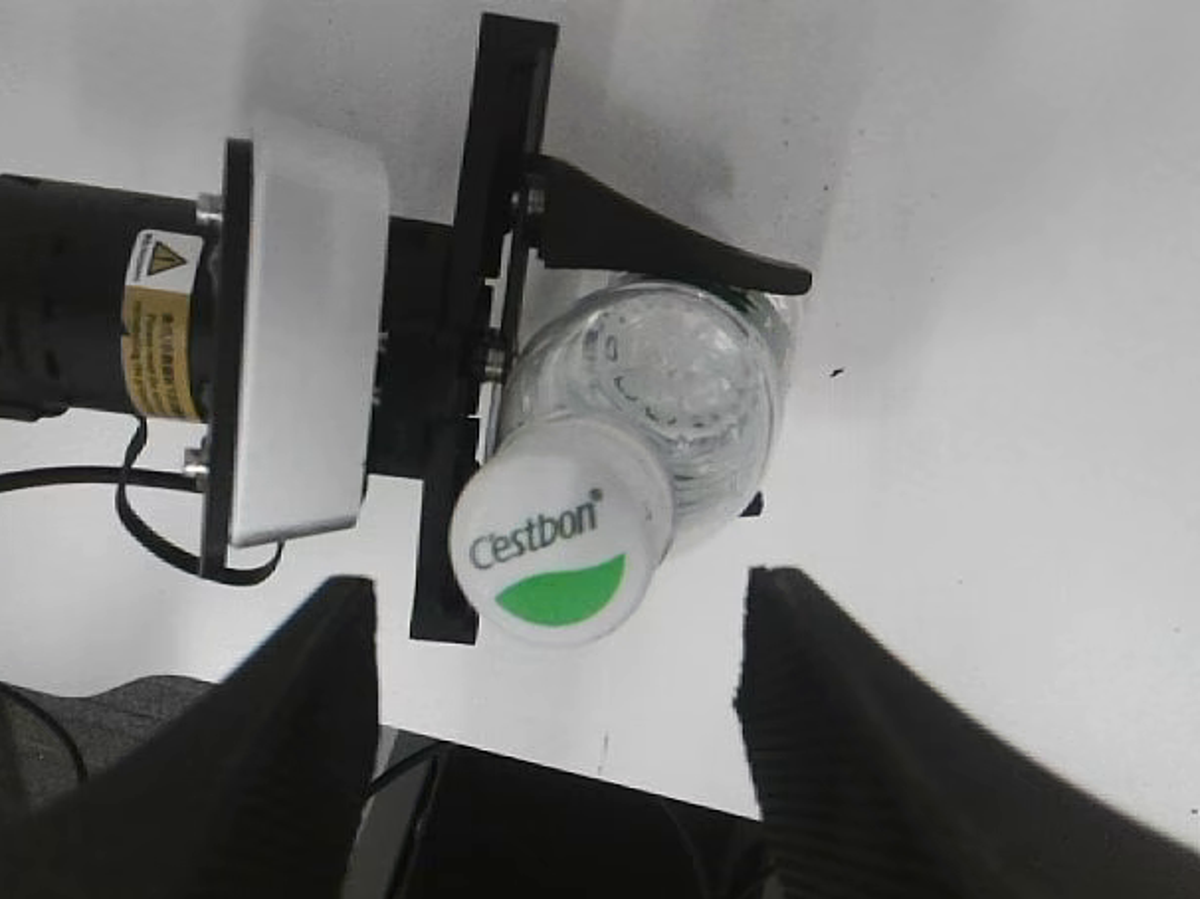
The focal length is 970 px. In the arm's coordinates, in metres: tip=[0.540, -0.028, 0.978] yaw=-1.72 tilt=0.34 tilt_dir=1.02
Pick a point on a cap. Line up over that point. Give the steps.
Cap: pixel (551, 547)
Where the gripper would land: (605, 572)
Offset right in the image ≈ -0.009 m
Offset up in the image ≈ 0.003 m
Image right, in the arm's axes = (cos(yaw), sin(yaw)) = (cos(-1.72), sin(-1.72)) = (-0.149, -0.989)
Image up, in the arm's axes = (-sin(yaw), cos(yaw)) = (0.989, -0.149)
Move = offset right * image right + offset up * image up = -0.009 * (-0.149, -0.989) + 0.003 * (0.989, -0.149) = (0.004, 0.008) m
Goal = tip + move = (0.540, -0.028) + (0.004, 0.008) = (0.544, -0.020) m
Distance to move = sqrt(0.004^2 + 0.008^2) = 0.009 m
Already lined up (within 0.02 m)? 0.009 < 0.02, so yes
